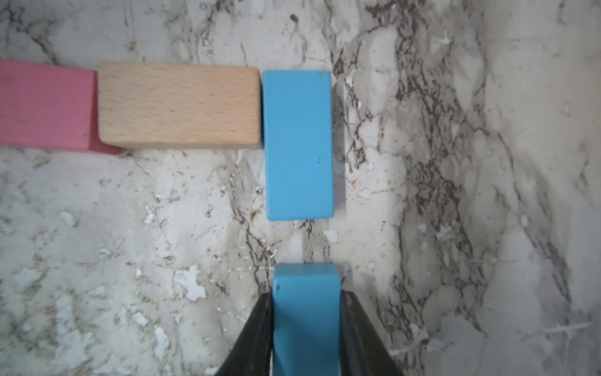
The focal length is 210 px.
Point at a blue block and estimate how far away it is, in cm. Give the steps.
Location: (297, 93)
Endpoints: (264, 145), (331, 144)
Size in pixels = sqrt((331 - 264)**2 + (145 - 144)**2) = 67 px
Physical size ~ 2.8 cm
Distance from the camera = focal length * physical size / size in pixels = 210 * 2.8 / 67 = 8.8 cm
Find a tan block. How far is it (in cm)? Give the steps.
Location: (167, 106)
Endpoints: (98, 104), (260, 106)
Size in pixels = sqrt((260 - 98)**2 + (106 - 104)**2) = 162 px
Physical size ~ 6.0 cm
Distance from the camera = focal length * physical size / size in pixels = 210 * 6.0 / 162 = 7.8 cm
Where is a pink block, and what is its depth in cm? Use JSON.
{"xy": [63, 86], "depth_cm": 7.8}
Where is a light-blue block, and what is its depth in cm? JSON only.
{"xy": [305, 293], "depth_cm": 8.7}
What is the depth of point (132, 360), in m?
0.094
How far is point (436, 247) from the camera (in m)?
0.109
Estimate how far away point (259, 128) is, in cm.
8.6
